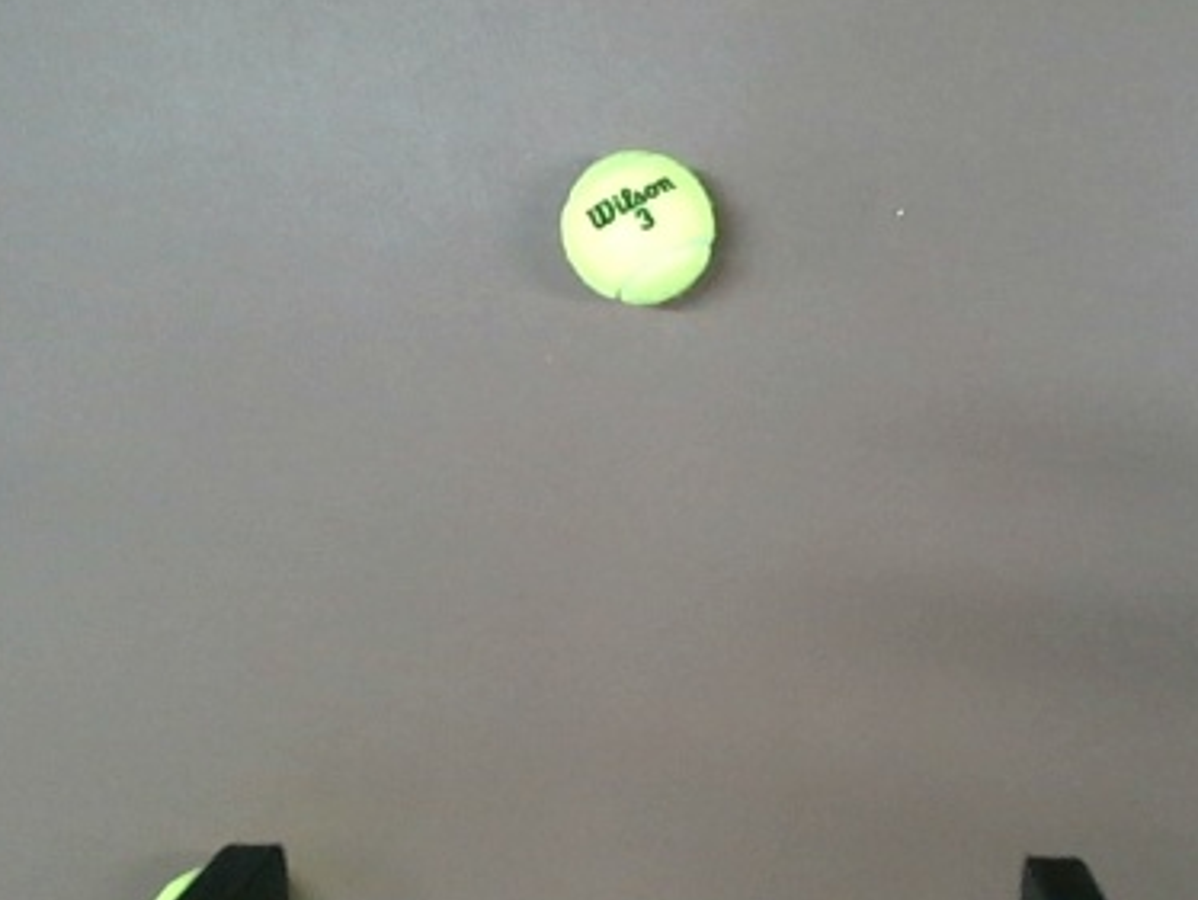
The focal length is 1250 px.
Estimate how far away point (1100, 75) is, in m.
0.580
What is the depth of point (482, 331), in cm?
61.1
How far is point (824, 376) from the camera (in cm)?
60.8
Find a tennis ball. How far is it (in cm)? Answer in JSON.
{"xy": [635, 219], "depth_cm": 53.8}
